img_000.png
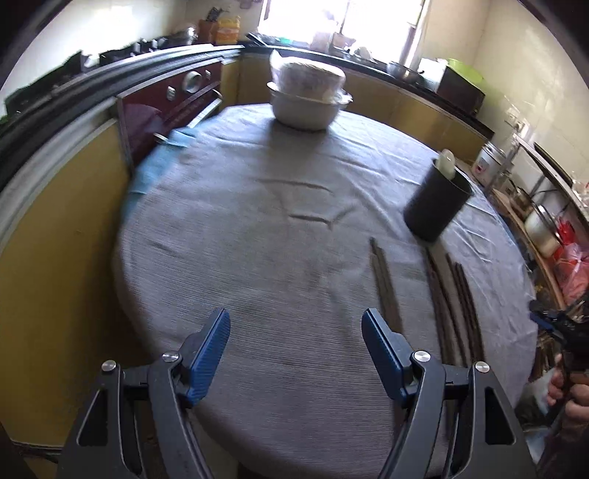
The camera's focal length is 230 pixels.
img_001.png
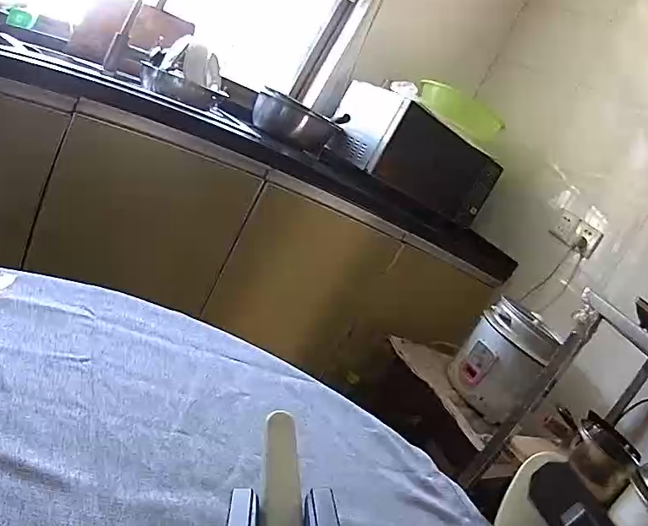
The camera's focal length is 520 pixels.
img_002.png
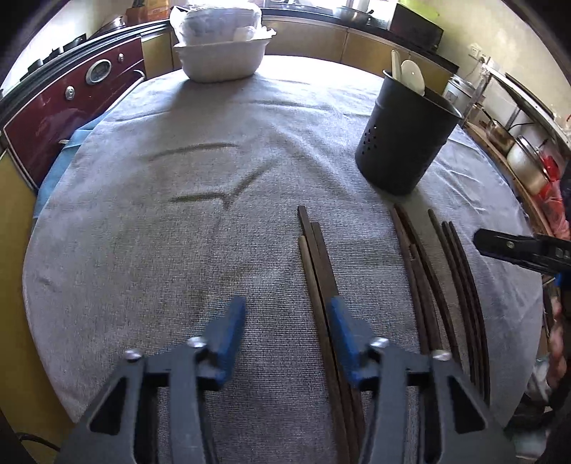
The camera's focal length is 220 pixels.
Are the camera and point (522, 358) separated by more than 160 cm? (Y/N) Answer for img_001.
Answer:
N
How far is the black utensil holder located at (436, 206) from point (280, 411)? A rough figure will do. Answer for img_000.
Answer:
Approximately 30 cm.
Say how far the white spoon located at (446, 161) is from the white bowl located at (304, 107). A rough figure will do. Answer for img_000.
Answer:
Roughly 29 cm in a straight line.
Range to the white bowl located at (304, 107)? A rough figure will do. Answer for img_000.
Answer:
About 39 cm from the camera.
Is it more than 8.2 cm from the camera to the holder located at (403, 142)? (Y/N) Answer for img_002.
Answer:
Y
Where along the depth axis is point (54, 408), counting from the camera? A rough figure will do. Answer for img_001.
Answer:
34 cm or so.
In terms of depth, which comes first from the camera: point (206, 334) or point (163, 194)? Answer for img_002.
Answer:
Point (206, 334) is closer to the camera.
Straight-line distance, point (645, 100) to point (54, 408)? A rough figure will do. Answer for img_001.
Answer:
Somewhere around 169 cm.
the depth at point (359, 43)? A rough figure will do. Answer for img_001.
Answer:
Depth: 164 cm.
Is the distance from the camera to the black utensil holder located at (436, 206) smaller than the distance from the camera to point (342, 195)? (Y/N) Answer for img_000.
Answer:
Y
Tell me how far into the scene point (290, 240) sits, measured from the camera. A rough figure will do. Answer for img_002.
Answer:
Maybe 15 cm.
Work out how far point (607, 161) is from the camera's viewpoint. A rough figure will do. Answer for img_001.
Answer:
It's roughly 140 cm from the lens.
